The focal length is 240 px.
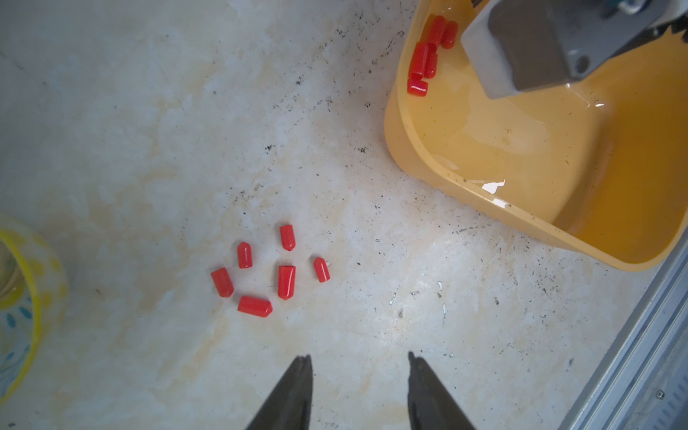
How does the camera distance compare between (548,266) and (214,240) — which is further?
(548,266)

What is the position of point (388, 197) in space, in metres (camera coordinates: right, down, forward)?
(0.031, -0.022, 0.199)

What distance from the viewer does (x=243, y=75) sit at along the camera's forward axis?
173mm

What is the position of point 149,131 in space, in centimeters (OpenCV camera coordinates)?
(-13.8, -6.0, 16.4)

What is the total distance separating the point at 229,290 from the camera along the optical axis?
0.174 m

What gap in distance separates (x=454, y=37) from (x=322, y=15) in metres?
0.108

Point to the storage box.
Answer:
(409, 161)

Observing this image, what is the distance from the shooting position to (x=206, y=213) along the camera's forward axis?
17.4 centimetres

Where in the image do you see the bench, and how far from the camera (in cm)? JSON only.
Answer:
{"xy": [149, 129], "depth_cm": 16.4}

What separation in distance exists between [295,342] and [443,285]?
13.5 centimetres

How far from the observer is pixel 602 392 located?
0.260 metres

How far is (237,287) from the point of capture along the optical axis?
18.2 cm

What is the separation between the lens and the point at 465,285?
0.720 ft

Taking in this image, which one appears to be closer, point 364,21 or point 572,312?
point 364,21

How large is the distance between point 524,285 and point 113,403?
1.143ft

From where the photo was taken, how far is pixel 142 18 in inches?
6.28

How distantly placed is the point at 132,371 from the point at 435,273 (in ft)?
0.794

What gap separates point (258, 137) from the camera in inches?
6.99

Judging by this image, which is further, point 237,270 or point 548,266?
point 548,266
